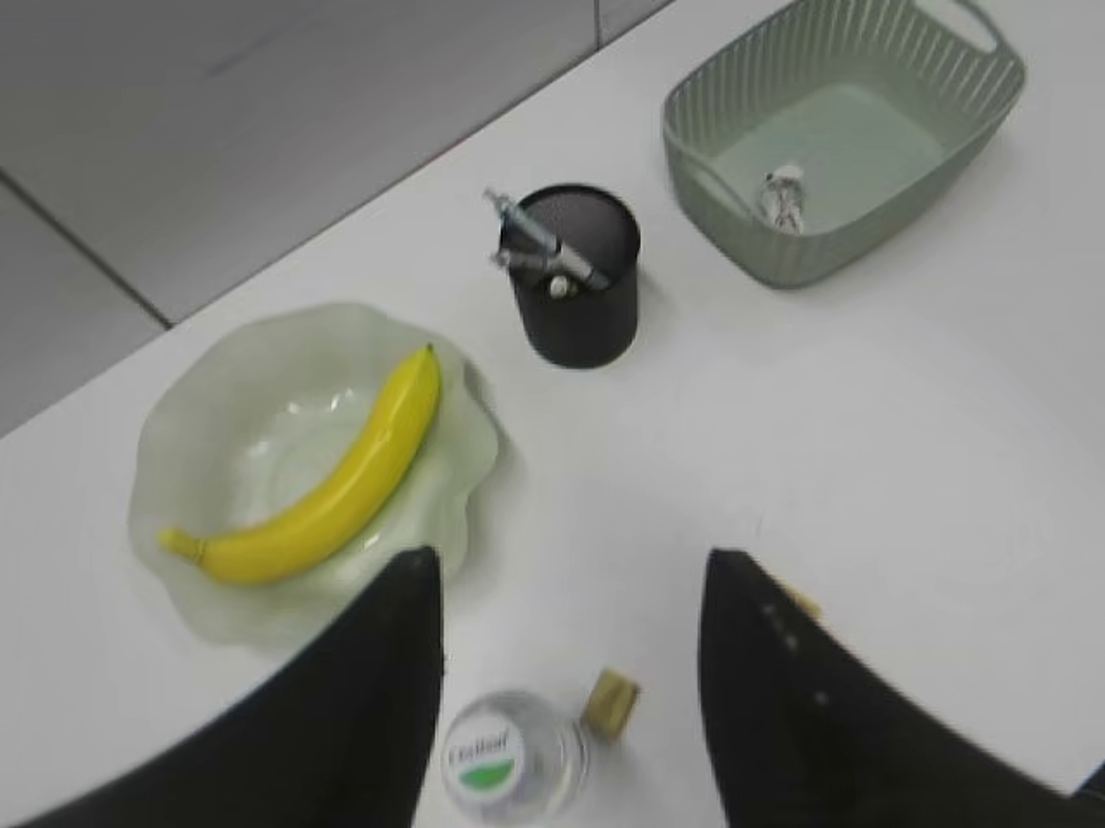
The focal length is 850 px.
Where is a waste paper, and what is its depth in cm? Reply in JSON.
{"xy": [786, 192], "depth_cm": 57.1}
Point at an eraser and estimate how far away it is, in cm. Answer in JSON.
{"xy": [606, 697], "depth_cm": 46.1}
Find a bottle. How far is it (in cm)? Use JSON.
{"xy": [494, 759], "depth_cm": 30.9}
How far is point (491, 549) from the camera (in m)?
0.514
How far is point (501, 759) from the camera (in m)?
0.310
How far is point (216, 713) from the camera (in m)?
0.490
